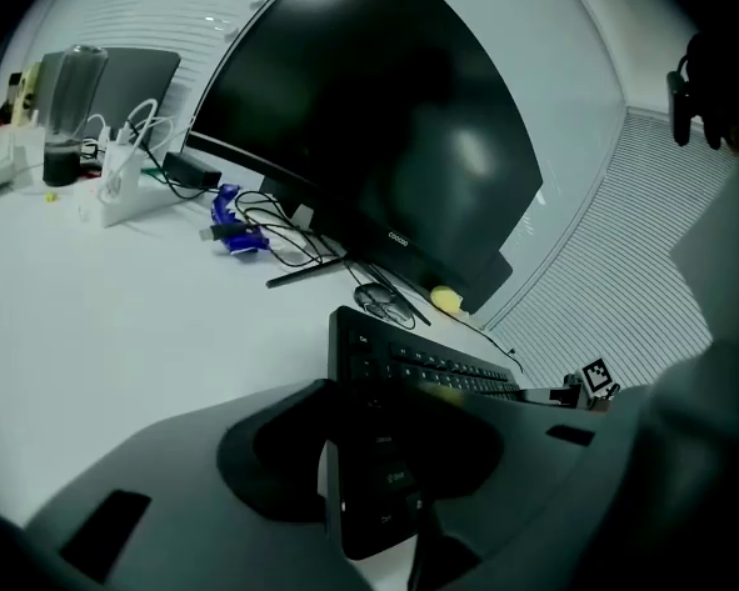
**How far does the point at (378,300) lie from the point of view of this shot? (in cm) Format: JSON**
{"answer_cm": 28.4}

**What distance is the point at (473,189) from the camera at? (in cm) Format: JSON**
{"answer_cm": 29.3}

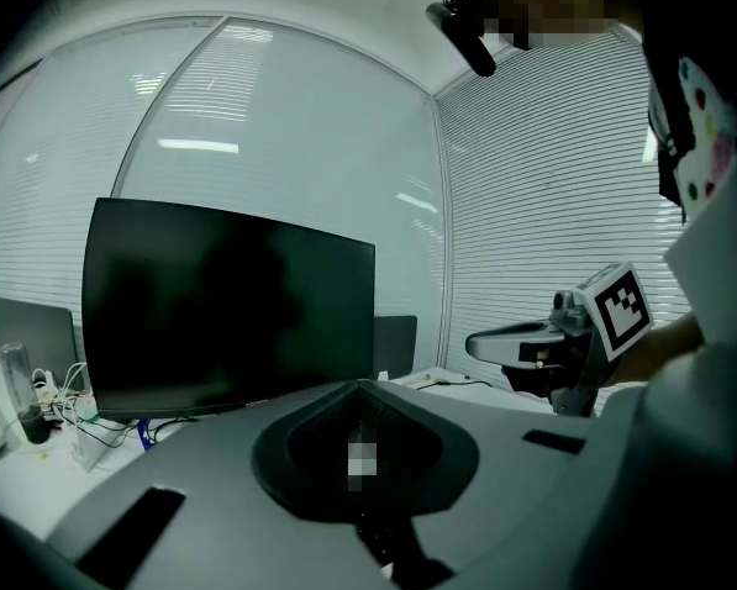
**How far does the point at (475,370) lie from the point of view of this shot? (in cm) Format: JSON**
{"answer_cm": 73.4}

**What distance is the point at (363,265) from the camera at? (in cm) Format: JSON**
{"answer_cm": 49.7}

